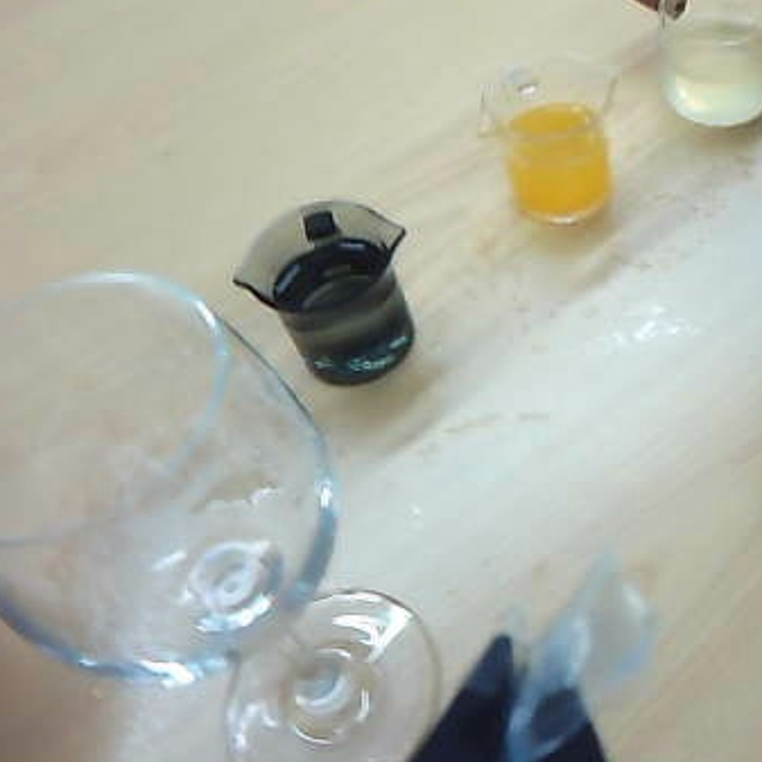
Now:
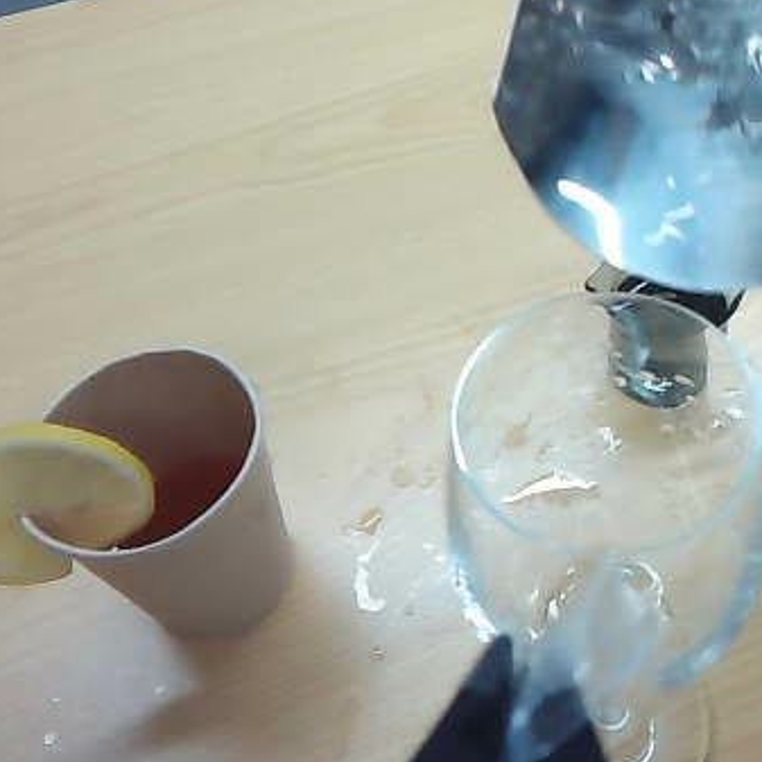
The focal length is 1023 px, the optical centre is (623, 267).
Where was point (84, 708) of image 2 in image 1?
out of view
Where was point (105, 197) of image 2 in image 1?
out of view
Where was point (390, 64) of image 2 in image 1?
[40, 108]
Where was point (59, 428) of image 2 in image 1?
out of view
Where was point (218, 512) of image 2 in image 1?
out of view
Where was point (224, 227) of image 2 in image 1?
out of view
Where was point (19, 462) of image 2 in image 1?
out of view
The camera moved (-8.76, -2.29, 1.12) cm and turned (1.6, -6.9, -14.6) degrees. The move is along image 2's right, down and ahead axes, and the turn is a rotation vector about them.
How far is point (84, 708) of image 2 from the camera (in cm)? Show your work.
In image 1: out of view, so can't triangulate
Estimated depth ≈ 36.4 cm
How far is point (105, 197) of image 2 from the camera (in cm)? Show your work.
In image 1: out of view, so can't triangulate
Estimated depth ≈ 53.1 cm
